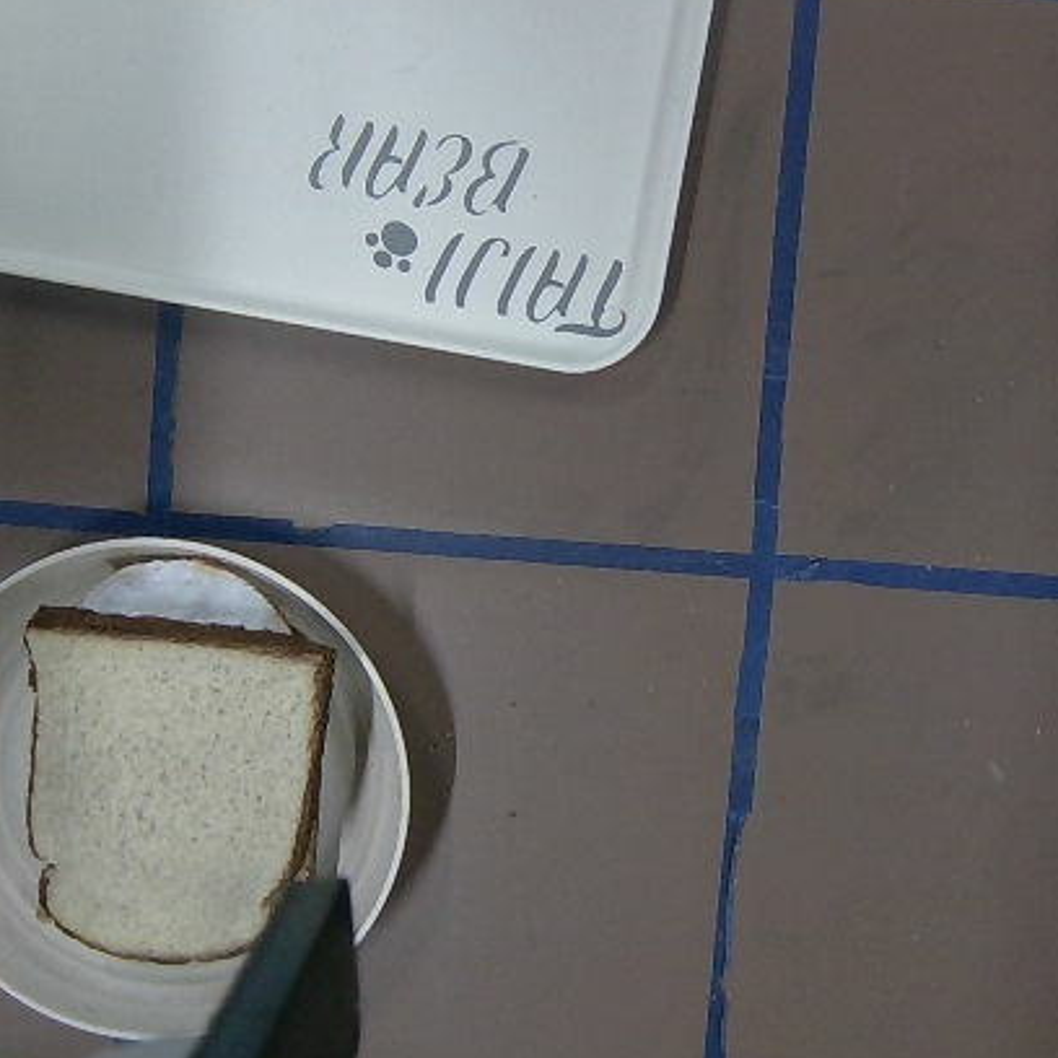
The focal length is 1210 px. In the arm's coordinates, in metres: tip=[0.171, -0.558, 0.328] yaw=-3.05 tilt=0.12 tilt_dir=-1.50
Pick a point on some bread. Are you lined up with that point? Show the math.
Bread: at (180, 735)
Going straight down, the gripper lands at: (656, 612)
Error right in the image ≈ -0.178 m
Error up in the image ≈ -0.038 m
Image right, in the arm's axes = (cos(yaw), sin(yaw)) = (cos(-3.05), sin(-3.05)) = (-0.996, -0.091)
Image up, in the arm's axes = (-sin(yaw), cos(yaw)) = (0.091, -0.996)
Move = error right * image right + error up * image up = -0.178 * (-0.996, -0.091) + (-0.038) * (0.091, -0.996) = (0.174, 0.054) m
Goal = tip + move = (0.171, -0.558) + (0.174, 0.054) = (0.345, -0.504) m
Length of the move = sqrt(0.174^2 + 0.054^2) = 0.182 m
Lined up (within 0.02 m)? 0.182 >= 0.02, so no
